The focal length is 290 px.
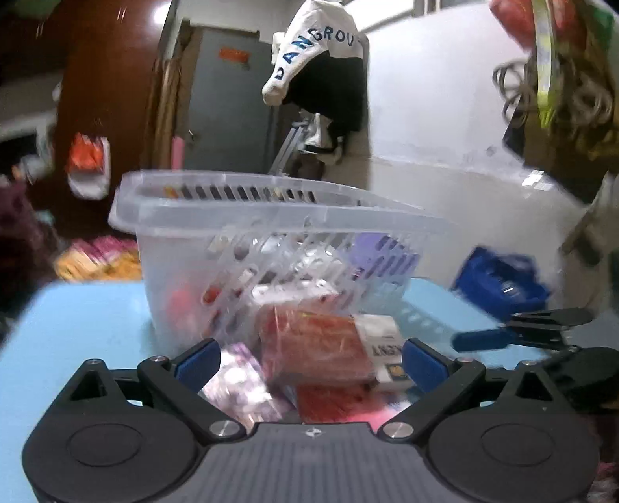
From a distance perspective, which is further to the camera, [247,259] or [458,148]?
[458,148]

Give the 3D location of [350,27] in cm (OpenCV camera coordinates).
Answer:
(19.9, -112.9, 114.4)

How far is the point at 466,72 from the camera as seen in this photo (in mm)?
746

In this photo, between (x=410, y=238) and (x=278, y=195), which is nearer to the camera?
(x=410, y=238)

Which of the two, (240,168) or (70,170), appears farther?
(240,168)

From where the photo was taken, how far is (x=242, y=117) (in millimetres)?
2384

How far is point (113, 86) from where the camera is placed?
1.55 metres

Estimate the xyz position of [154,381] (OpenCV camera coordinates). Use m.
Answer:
(-0.046, 0.038, 0.072)

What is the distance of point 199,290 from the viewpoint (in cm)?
16.1

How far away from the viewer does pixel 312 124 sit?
1.43 meters

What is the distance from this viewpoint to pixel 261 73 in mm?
2300

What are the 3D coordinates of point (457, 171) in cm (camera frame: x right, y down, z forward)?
(47.3, -26.5, 83.4)

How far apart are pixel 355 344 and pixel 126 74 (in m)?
2.40

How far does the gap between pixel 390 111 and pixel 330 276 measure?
1133 millimetres

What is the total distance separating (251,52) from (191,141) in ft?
3.25

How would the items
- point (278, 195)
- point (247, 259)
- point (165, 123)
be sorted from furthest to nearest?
1. point (165, 123)
2. point (278, 195)
3. point (247, 259)

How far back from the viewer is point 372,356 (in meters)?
0.17

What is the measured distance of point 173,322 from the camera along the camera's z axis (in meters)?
0.17

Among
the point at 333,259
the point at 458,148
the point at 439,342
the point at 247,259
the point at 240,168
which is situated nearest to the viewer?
the point at 247,259

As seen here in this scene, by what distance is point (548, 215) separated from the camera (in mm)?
560

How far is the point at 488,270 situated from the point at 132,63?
2.47m

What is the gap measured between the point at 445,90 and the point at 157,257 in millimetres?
1059

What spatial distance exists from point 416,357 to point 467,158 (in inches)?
34.59
